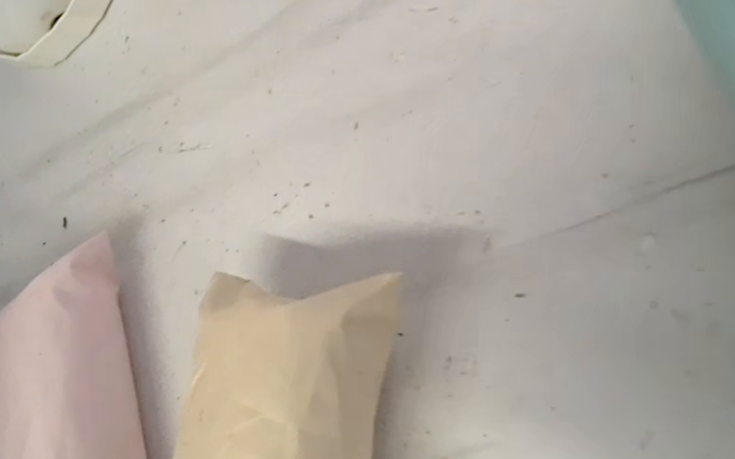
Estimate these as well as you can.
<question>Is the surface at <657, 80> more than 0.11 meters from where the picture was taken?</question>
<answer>Yes</answer>
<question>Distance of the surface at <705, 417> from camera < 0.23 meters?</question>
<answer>Yes</answer>
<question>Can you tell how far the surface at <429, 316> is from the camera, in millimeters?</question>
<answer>201 millimeters</answer>
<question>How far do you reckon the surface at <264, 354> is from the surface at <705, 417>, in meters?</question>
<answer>0.109 meters</answer>
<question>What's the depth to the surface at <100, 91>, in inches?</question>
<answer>13.9 inches</answer>
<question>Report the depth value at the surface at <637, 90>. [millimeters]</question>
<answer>190 millimeters</answer>
